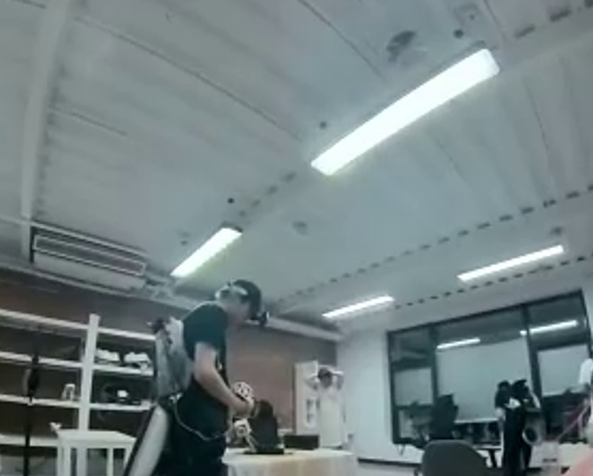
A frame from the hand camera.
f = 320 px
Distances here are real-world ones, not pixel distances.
* **point x=101, y=442 ↔ point x=517, y=82 distance:** 4.2 metres
* **camera range to point x=90, y=71:** 1.8 metres
* **greater camera distance (point x=101, y=442, point x=122, y=214):** point x=122, y=214
* **point x=229, y=41 compared to point x=513, y=107, nearer:** point x=229, y=41
* **point x=103, y=378 range from camera:** 3.1 metres
